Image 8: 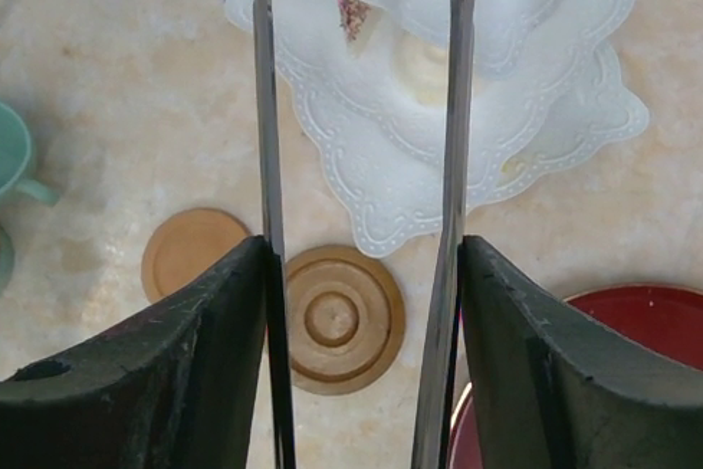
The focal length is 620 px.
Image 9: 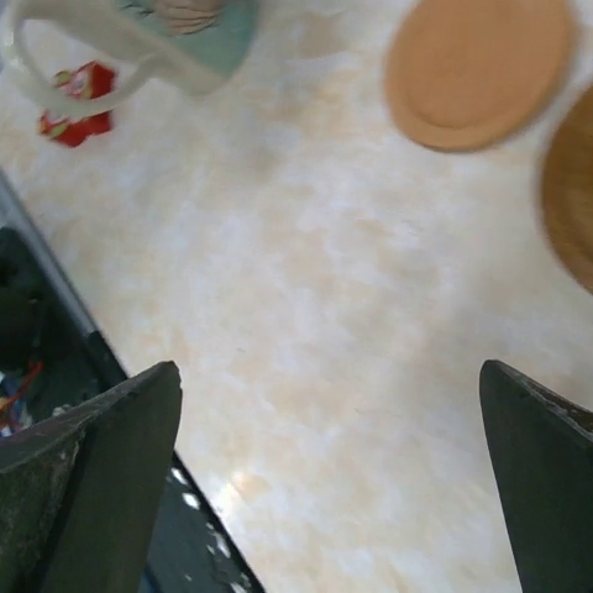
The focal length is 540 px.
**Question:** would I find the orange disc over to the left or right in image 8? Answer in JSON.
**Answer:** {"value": "left"}

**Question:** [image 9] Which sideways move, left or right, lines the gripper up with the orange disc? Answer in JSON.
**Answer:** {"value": "right"}

